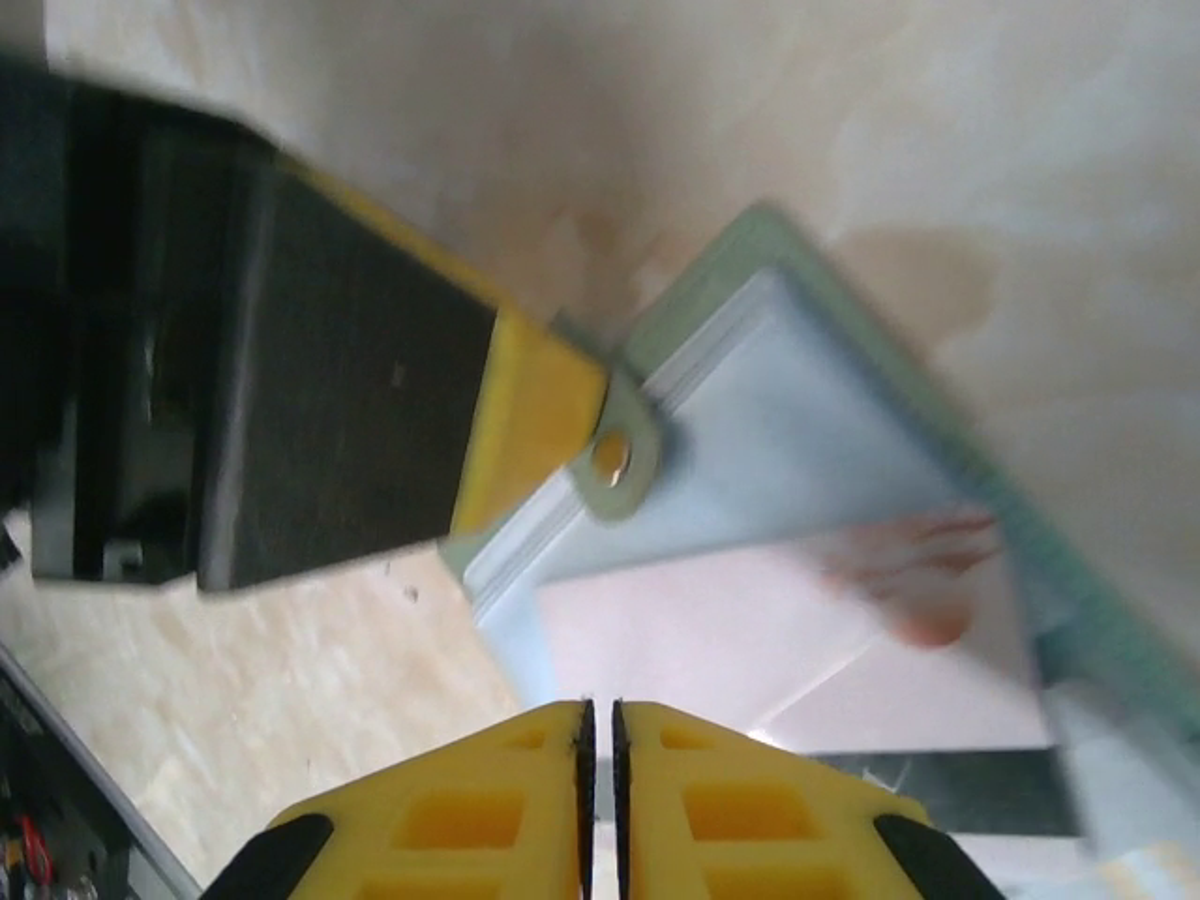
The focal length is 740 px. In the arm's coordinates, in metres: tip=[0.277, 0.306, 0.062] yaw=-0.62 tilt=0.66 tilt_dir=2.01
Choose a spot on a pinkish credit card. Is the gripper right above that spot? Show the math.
Pinkish credit card: pixel (749, 640)
Where the gripper would land: (760, 616)
Error right in the picture: about -0.002 m
Error up in the picture: about -0.005 m
Picture right, in the arm's axes = (cos(yaw), sin(yaw)) = (cos(-0.62), sin(-0.62)) = (0.814, -0.581)
Picture up, in the arm's axes = (-sin(yaw), cos(yaw)) = (0.581, 0.814)
Move = error right * picture right + error up * picture up = -0.002 * (0.814, -0.581) + (-0.005) * (0.581, 0.814) = (-0.005, -0.003) m
Goal = tip + move = (0.277, 0.306) + (-0.005, -0.003) = (0.272, 0.303) m
Length of the move = sqrt((-0.005)^2 + (-0.003)^2) = 0.006 m
Lined up (within 0.02 m)? 0.006 < 0.02, so yes
